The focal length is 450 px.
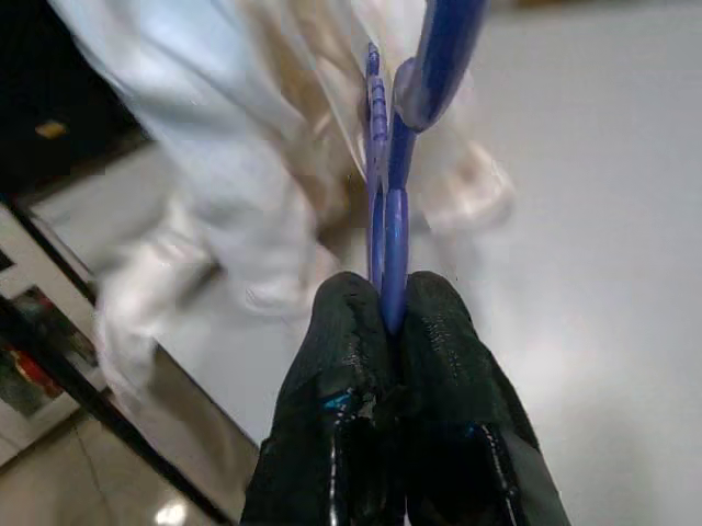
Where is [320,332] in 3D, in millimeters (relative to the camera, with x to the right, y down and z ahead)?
(-4, 11, 71)

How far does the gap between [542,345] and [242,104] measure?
181 millimetres

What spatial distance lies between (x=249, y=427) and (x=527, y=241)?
0.20 meters

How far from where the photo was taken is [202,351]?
0.29 m

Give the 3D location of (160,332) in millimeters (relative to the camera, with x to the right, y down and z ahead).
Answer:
(-129, 49, 310)

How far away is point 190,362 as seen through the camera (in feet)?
0.95

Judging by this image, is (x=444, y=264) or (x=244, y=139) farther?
(x=444, y=264)

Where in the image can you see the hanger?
(384, 164)

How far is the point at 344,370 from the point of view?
0.06 meters

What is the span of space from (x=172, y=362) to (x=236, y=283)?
77 millimetres

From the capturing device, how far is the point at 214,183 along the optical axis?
0.723 ft

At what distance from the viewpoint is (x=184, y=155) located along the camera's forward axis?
0.701 ft

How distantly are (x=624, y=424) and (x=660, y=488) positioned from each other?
0.03 m

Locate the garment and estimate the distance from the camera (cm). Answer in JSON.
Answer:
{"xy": [242, 164], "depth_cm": 21.9}

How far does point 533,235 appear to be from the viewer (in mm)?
276

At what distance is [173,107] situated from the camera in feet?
0.64

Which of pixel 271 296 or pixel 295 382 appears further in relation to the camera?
pixel 271 296

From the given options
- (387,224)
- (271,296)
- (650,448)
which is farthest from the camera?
(271,296)

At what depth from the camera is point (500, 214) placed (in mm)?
297
